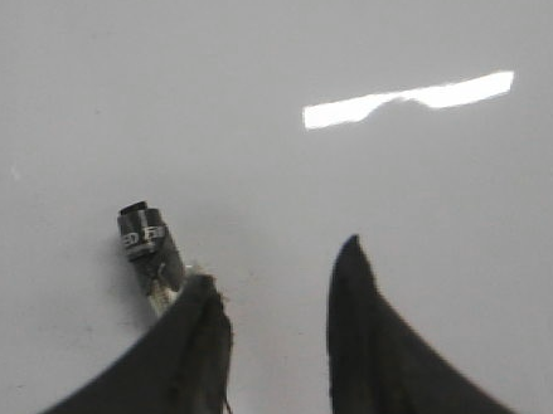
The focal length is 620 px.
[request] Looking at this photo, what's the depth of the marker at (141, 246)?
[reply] Approximately 0.267 m
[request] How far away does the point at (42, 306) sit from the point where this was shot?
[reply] Approximately 0.300 m
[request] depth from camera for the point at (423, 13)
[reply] Approximately 0.287 m
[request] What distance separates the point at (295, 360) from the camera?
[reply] Approximately 0.307 m
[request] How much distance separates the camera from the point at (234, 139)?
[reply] Approximately 0.293 m
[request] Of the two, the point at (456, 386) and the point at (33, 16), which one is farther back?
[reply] The point at (33, 16)
